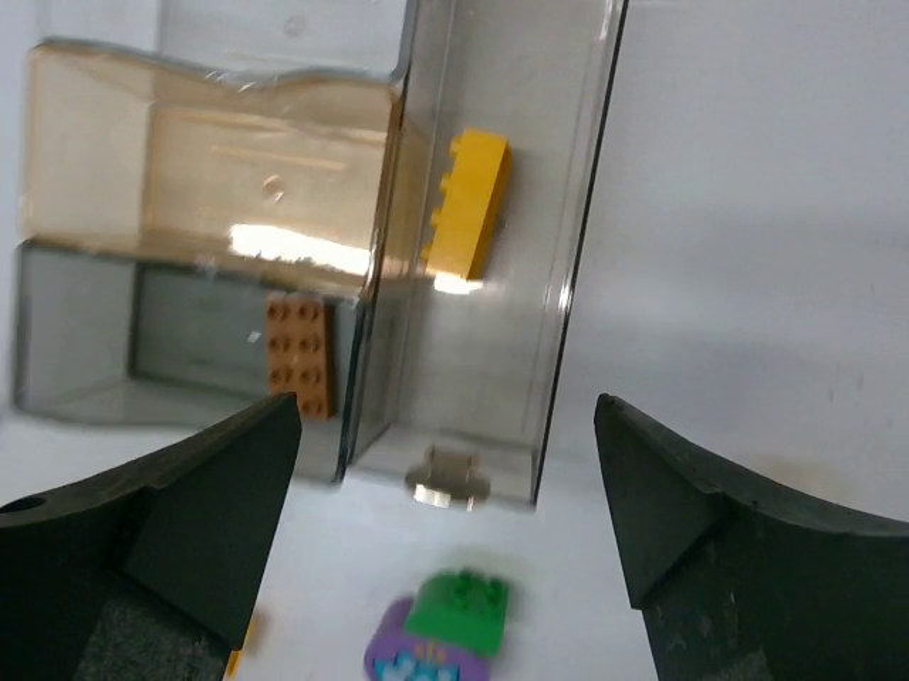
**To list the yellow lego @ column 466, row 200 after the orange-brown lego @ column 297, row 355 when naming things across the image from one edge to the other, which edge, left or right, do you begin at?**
left

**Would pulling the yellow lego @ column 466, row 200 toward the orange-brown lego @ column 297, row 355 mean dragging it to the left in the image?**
yes

